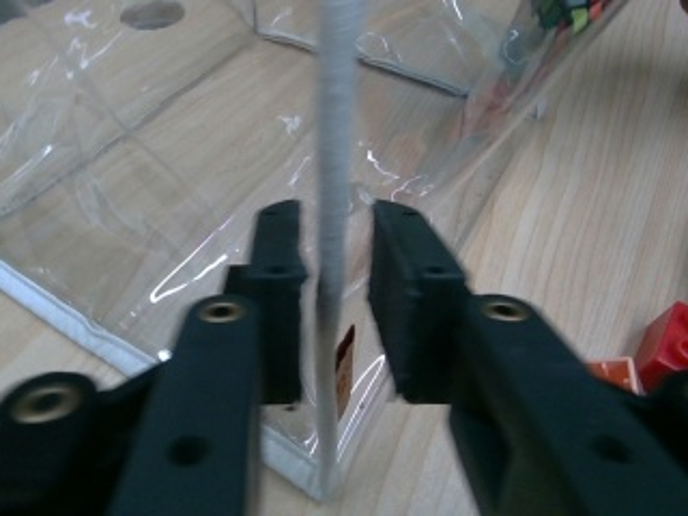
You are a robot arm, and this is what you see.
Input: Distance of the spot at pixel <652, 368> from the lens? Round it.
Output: 0.17 metres
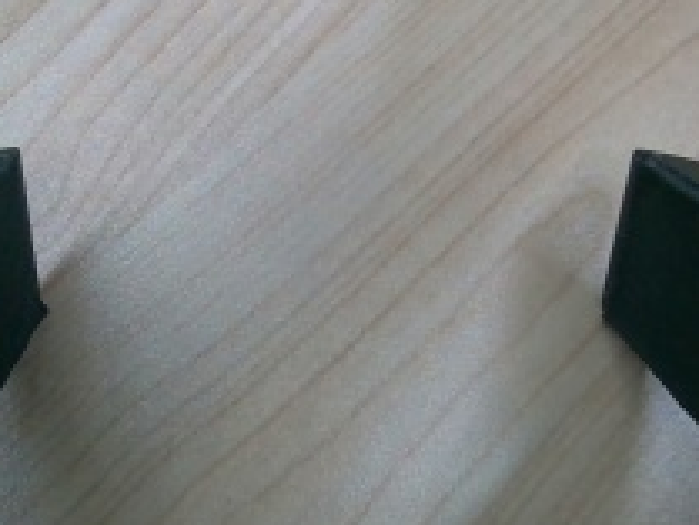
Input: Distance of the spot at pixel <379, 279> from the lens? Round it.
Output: 0.10 metres
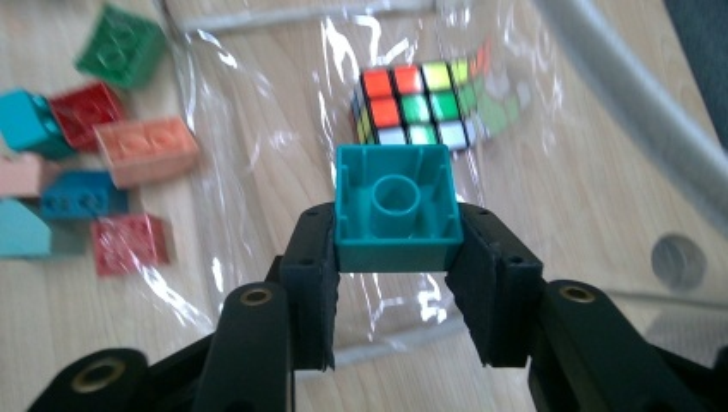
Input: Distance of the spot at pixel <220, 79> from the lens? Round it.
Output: 0.26 metres
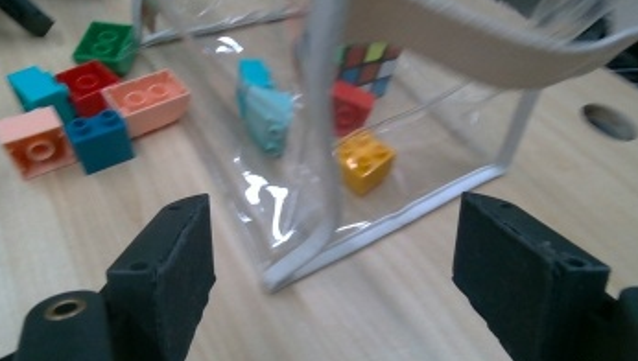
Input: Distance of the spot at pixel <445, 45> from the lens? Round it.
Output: 0.12 metres
